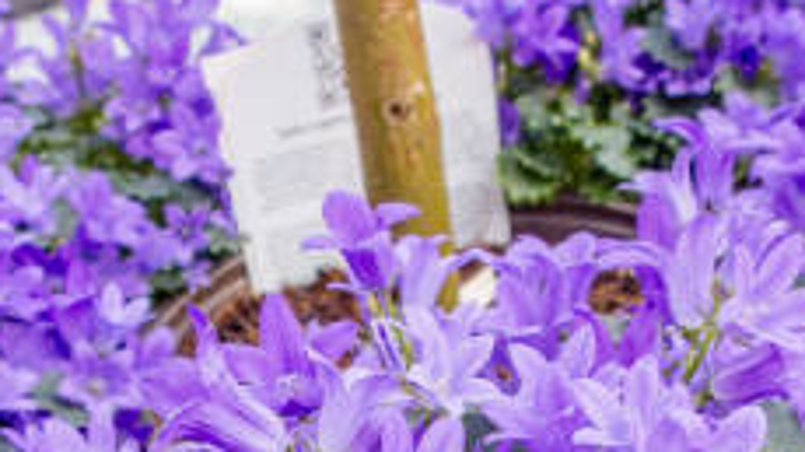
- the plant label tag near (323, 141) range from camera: 641 millimetres.
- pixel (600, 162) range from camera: 712 millimetres.
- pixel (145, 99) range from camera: 727 millimetres.
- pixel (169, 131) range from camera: 721 millimetres.
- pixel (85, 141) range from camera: 736 millimetres.
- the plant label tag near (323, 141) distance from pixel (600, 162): 107 millimetres.
